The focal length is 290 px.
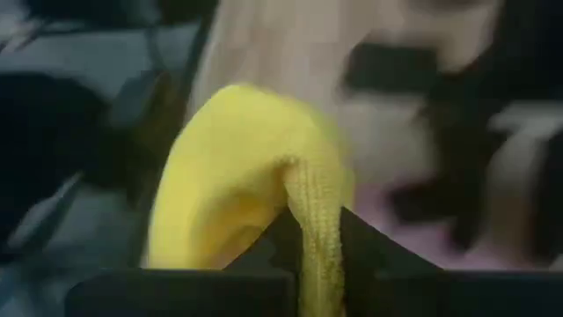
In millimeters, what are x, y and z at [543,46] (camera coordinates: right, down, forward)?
(114, -50, 124)

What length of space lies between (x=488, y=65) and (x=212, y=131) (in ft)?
0.455

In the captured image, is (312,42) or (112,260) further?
(312,42)

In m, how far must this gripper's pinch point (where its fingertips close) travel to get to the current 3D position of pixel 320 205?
0.021

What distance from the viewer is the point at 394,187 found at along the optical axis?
0.188 meters

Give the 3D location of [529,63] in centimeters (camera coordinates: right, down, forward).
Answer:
(11.2, -4.4, 12.9)

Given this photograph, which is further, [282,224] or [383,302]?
[282,224]

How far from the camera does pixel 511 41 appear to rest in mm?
132

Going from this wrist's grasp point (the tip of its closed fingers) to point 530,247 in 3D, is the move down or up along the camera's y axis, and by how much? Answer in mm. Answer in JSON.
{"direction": "down", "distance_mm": 31}

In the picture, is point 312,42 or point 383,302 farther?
point 312,42

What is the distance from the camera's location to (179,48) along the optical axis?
307mm

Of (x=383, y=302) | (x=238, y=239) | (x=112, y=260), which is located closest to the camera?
(x=383, y=302)

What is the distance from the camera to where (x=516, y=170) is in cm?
18.1

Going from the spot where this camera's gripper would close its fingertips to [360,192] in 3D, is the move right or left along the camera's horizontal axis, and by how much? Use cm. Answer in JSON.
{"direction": "right", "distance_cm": 4.1}

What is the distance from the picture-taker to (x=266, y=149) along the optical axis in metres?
0.108

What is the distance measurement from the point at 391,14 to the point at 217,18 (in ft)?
0.627

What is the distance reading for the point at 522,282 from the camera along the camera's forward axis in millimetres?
35

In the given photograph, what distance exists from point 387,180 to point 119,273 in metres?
0.181

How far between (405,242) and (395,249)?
0.376 ft

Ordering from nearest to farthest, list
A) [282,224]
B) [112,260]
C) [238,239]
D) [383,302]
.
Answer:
1. [383,302]
2. [282,224]
3. [238,239]
4. [112,260]

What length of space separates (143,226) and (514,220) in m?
0.235

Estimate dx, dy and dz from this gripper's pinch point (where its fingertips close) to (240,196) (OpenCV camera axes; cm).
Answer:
(-2.7, -0.4, 0.3)

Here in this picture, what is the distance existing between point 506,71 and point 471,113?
0.025 metres

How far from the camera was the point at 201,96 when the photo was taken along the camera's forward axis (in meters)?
0.262

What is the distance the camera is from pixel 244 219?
0.375ft

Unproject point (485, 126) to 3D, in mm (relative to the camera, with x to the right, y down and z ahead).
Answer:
(97, -16, 135)

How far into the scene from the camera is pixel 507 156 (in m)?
0.186
